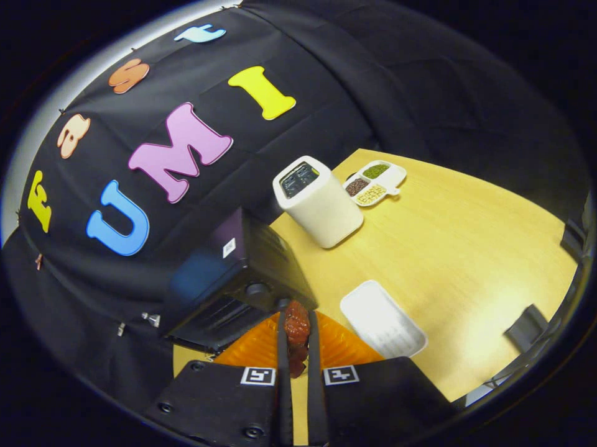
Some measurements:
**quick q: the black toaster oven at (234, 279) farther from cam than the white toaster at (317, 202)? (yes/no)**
No.

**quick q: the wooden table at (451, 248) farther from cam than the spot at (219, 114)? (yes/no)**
No.

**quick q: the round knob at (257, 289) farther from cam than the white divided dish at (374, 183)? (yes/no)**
No.

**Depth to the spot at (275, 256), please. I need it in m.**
0.371 meters.

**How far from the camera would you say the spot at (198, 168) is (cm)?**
68.2 centimeters.

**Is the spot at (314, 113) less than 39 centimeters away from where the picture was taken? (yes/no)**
No.

